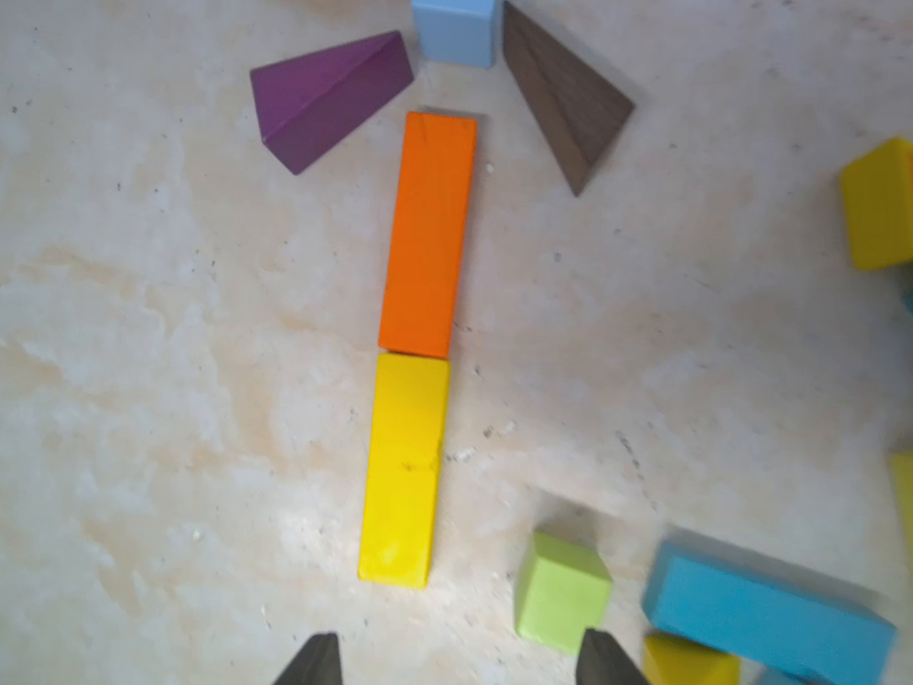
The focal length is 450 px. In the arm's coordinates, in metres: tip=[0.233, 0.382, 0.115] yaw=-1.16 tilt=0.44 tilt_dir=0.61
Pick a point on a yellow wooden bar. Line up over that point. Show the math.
Yellow wooden bar: pixel (402, 471)
Spot straight below the gripper: (487, 502)
Error right in the image: about -0.034 m
Error up in the image: about 0.015 m
Image right, in the arm's axes = (cos(yaw), sin(yaw)) = (cos(-1.16), sin(-1.16)) = (0.399, -0.917)
Image up, in the arm's axes = (-sin(yaw), cos(yaw)) = (0.917, 0.399)
Move = error right * image right + error up * image up = -0.034 * (0.399, -0.917) + 0.015 * (0.917, 0.399) = (0.000, 0.037) m
Goal = tip + move = (0.233, 0.382) + (0.000, 0.037) = (0.233, 0.419) m
Length of the move = sqrt(0.000^2 + 0.037^2) = 0.037 m
Lined up before the move (within 0.02 m)? 0.037 >= 0.02, so no
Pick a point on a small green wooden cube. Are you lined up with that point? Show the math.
Small green wooden cube: pixel (561, 589)
Spot straight below the gripper: (487, 502)
Error right in the image: about 0.029 m
Error up in the image: about -0.021 m
Image right, in the arm's axes = (cos(yaw), sin(yaw)) = (cos(-1.16), sin(-1.16)) = (0.399, -0.917)
Image up, in the arm's axes = (-sin(yaw), cos(yaw)) = (0.917, 0.399)
Move = error right * image right + error up * image up = 0.029 * (0.399, -0.917) + (-0.021) * (0.917, 0.399) = (-0.008, -0.035) m
Goal = tip + move = (0.233, 0.382) + (-0.008, -0.035) = (0.225, 0.347) m
Length of the move = sqrt((-0.008)^2 + (-0.035)^2) = 0.036 m
Lined up (within 0.02 m)? 0.036 >= 0.02, so no
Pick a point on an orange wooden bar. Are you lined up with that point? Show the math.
Orange wooden bar: pixel (429, 234)
Spot straight below the gripper: (487, 502)
Error right in the image: about -0.024 m
Error up in the image: about 0.103 m
Image right, in the arm's axes = (cos(yaw), sin(yaw)) = (cos(-1.16), sin(-1.16)) = (0.399, -0.917)
Image up, in the arm's axes = (-sin(yaw), cos(yaw)) = (0.917, 0.399)
Move = error right * image right + error up * image up = -0.024 * (0.399, -0.917) + 0.103 * (0.917, 0.399) = (0.085, 0.063) m
Goal = tip + move = (0.233, 0.382) + (0.085, 0.063) = (0.318, 0.445) m
Length of the move = sqrt(0.085^2 + 0.063^2) = 0.106 m
Lined up (within 0.02 m)? 0.106 >= 0.02, so no
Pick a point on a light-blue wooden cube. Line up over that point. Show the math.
Light-blue wooden cube: pixel (456, 11)
Spot straight below the gripper: (487, 502)
Error right in the image: about -0.013 m
Error up in the image: about 0.174 m
Image right, in the arm's axes = (cos(yaw), sin(yaw)) = (cos(-1.16), sin(-1.16)) = (0.399, -0.917)
Image up, in the arm's axes = (-sin(yaw), cos(yaw)) = (0.917, 0.399)
Move = error right * image right + error up * image up = -0.013 * (0.399, -0.917) + 0.174 * (0.917, 0.399) = (0.154, 0.081) m
Goal = tip + move = (0.233, 0.382) + (0.154, 0.081) = (0.387, 0.463) m
Length of the move = sqrt(0.154^2 + 0.081^2) = 0.174 m
Lined up before the move (within 0.02 m)? 0.174 >= 0.02, so no
